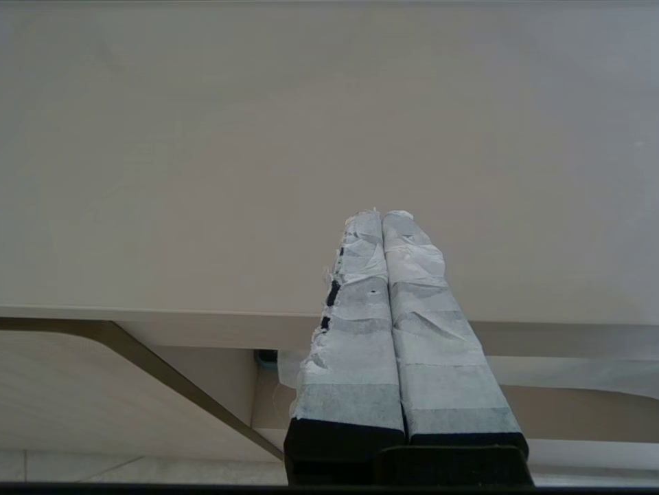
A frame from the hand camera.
Input: Determine whether the surface at (594, 142) is positioned at a distance of less than 20 inches from the camera.
Output: yes
Input: what is distance of the surface at (112, 162) to the camera
(in inches)
Output: 11.5 inches
Input: So which is further, the surface at (263, 224) or the surface at (295, 35)?
Output: the surface at (295, 35)
Input: How far from the camera would you say the surface at (321, 29) is? (in inches)
Output: 14.2 inches
